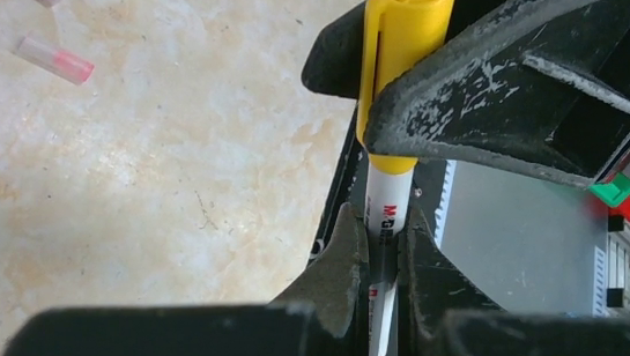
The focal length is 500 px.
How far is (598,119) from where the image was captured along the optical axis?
123mm

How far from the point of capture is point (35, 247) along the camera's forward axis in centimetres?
31.0

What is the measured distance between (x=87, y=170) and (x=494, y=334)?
336 millimetres

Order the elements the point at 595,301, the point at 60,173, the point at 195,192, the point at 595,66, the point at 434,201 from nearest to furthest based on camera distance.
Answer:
the point at 595,66
the point at 60,173
the point at 195,192
the point at 434,201
the point at 595,301

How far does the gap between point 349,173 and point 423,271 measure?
14.58 inches

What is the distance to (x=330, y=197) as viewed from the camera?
1.453ft

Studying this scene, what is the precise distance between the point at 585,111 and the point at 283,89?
33.0 cm

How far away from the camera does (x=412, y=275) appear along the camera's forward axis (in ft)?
0.30

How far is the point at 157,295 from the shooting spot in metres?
0.34

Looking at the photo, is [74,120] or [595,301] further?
[595,301]

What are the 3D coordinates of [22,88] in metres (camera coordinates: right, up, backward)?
(-0.171, 0.054, -0.319)

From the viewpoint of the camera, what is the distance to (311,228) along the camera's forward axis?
1.398 feet

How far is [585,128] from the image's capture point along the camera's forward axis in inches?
4.93

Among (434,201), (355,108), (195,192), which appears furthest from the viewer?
(434,201)

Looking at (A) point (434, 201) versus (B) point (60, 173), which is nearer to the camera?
(B) point (60, 173)

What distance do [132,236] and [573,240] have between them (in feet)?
1.98

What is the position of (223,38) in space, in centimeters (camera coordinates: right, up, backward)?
(-7.1, 11.1, -40.6)

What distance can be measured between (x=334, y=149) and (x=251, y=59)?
0.11 m

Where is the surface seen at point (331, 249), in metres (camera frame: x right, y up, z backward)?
(0.004, -0.015, -0.107)

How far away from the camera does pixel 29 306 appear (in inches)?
11.97

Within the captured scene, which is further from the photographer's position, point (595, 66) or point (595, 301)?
point (595, 301)

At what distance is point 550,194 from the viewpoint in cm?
66.8

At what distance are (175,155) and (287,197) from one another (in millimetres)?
96
